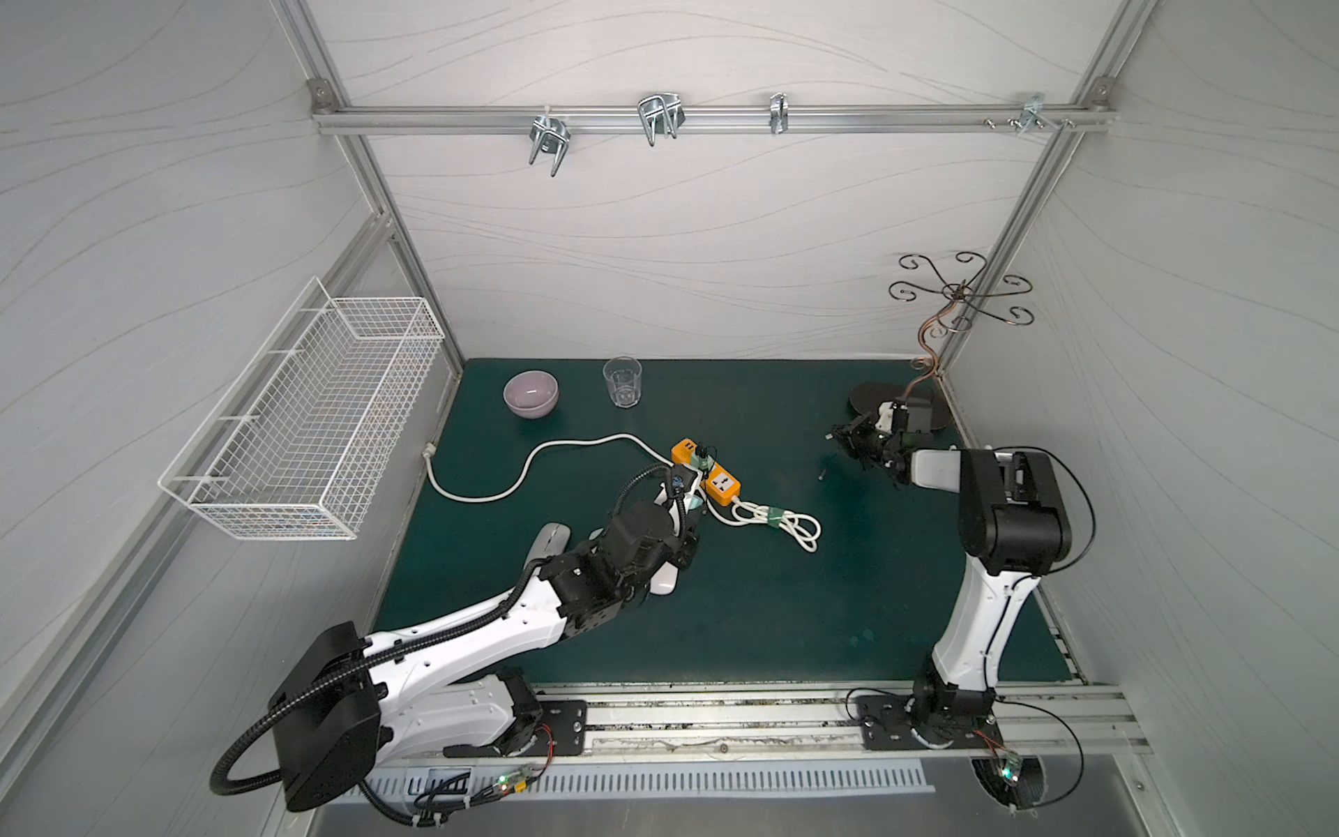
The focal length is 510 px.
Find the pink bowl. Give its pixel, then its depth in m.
(531, 394), 1.130 m
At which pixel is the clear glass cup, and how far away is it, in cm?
(623, 374), 115.9 cm
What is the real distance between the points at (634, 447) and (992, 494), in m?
0.68
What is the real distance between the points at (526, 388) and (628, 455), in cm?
27.6
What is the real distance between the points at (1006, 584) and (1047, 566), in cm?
4.7
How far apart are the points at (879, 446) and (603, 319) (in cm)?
64.8
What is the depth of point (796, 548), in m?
0.91
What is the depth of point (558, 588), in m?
0.56
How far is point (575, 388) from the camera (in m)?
1.14
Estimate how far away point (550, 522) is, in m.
0.95
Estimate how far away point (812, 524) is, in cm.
94.6
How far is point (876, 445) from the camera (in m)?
0.92
